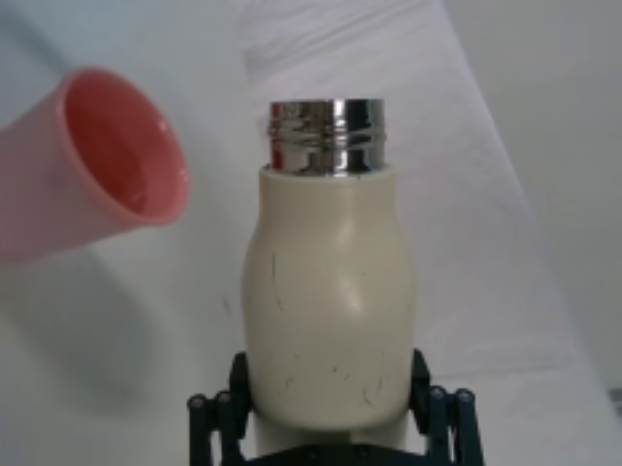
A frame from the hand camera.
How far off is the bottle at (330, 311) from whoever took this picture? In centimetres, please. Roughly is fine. 10
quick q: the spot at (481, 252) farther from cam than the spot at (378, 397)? yes
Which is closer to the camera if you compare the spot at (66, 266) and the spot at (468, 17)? spot at (66, 266)
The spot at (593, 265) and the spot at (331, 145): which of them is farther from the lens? spot at (593, 265)
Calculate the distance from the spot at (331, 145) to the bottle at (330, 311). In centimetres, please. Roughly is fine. 4
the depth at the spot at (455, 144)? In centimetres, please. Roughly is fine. 51
